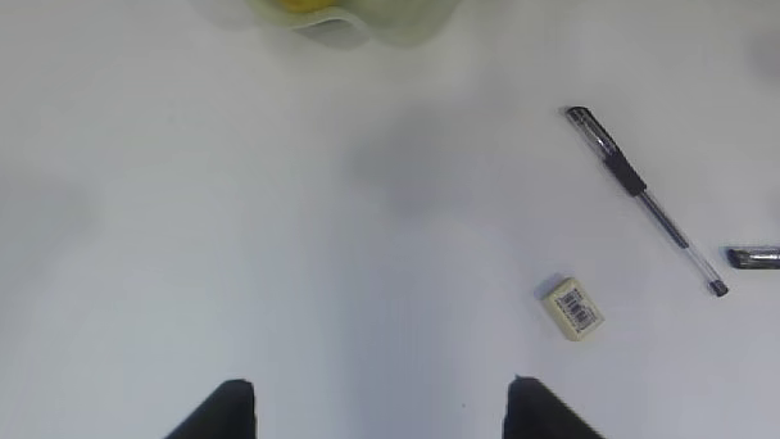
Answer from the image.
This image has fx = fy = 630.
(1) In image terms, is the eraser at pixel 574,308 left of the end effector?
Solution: no
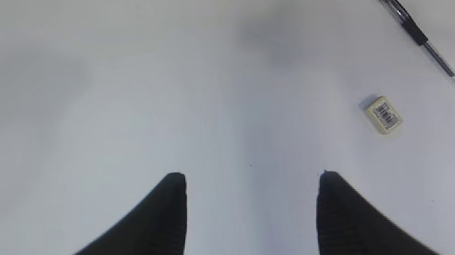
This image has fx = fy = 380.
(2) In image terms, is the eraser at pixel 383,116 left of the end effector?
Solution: no
